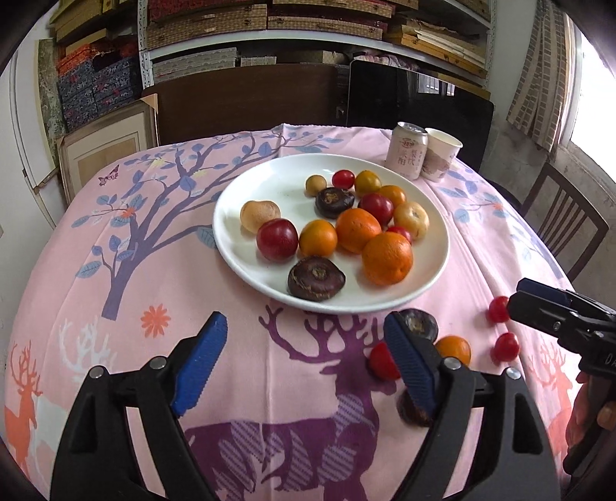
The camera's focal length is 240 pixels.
**Question:** From the camera, how far is the spot at pixel (137, 254)?
**Answer:** Around 0.228 m

**Question:** Give me the range from the camera to the spot at pixel (239, 183).
**Answer:** Around 0.273 m

**Question:** The spot at pixel (415, 96) or the spot at pixel (278, 140), which one's closer?
**Answer:** The spot at pixel (278, 140)

**Question:** How far is the spot at pixel (470, 345) from where the picture was taken?
**Answer:** Around 0.174 m

**Question:** I need the actual distance from the spot at pixel (345, 295) to the spot at pixel (137, 254), not the on-screen one.
**Answer:** Around 0.235 m

